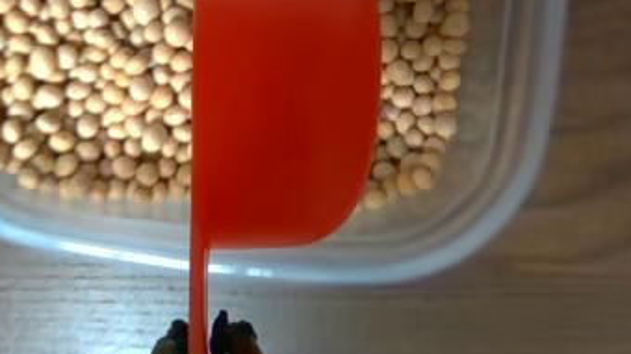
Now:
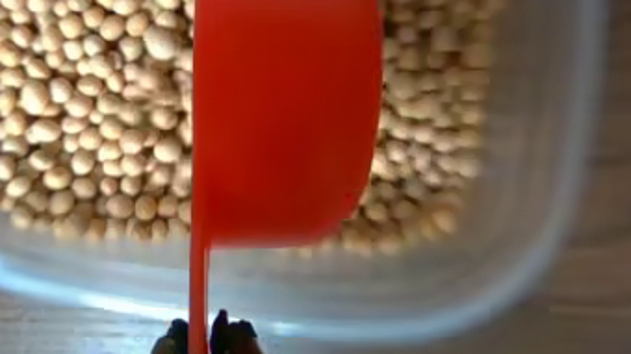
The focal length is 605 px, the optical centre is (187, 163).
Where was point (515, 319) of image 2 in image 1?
[482, 277]
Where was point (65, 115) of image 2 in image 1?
[71, 81]
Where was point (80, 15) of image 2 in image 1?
out of view
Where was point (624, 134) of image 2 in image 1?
[580, 105]
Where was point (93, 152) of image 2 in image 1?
[98, 117]
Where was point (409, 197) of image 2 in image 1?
[390, 157]
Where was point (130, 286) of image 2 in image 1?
[135, 240]
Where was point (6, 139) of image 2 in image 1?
[13, 104]
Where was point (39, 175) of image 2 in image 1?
[45, 138]
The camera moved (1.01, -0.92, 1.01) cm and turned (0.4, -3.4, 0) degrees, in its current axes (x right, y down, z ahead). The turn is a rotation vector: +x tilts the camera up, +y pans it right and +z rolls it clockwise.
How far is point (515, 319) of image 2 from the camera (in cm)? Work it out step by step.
In image 1: (482, 277)
Lens distortion: small
With the camera's turn undone = (482, 277) rotated by (-0.4, 3.4, 0) degrees = (528, 285)
Disparity in y = 285 - 319 = -34 px
Pixels from centre = 285 - 163 = 122 px
Depth = (focal length × move down - pixels from centre × move ahead) / disparity = (605 × (-0.92) - 122 × 1.01) / (-34) = (-556.6 - 123.22) / (-34) = -679.82 / (-34) = 20.0 cm
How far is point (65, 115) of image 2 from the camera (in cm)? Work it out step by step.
In image 1: (71, 81)
Lens distortion: small
With the camera's turn undone = (71, 81) rotated by (-0.4, 3.4, 0) degrees = (108, 86)
Disparity in x = 108 - 65 = 43 px
Pixels from centre = 108 - 187 = -79 px
Depth = (focal length × move right - pixels from centre × move ahead) / disparity = (605 × 1.01 - (-79) × 1.01) / 43 = (611.05 - (-79.79)) / 43 = 690.84 / 43 = 16.1 cm
